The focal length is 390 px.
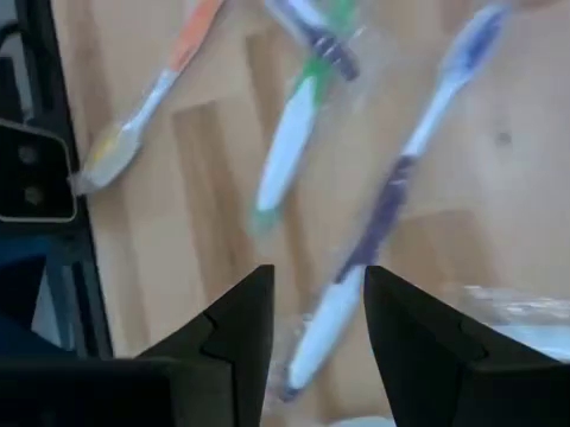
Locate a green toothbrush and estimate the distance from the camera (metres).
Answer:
(293, 131), 0.171 metres

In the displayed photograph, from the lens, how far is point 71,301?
19.4cm

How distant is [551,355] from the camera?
15.0 cm

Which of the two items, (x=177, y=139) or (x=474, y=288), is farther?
(x=177, y=139)

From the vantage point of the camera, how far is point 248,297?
0.08 m

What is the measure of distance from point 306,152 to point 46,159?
11.9 centimetres

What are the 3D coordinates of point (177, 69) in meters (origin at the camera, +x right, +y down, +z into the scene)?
(-0.052, -0.069, 0.185)

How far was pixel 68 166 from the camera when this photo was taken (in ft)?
0.61

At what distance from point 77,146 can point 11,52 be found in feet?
0.18

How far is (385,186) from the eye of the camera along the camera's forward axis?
167 mm

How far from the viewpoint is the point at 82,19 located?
19.9cm

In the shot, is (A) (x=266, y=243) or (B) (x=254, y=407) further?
(A) (x=266, y=243)

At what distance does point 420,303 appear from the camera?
0.08 metres

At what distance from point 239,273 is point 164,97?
93 mm

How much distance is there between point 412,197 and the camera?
0.544 feet

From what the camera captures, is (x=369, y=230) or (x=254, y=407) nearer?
(x=254, y=407)

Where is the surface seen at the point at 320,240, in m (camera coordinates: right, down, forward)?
(0.016, 0.012, 0.173)

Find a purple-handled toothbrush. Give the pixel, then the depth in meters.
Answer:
(384,216), 0.167 meters
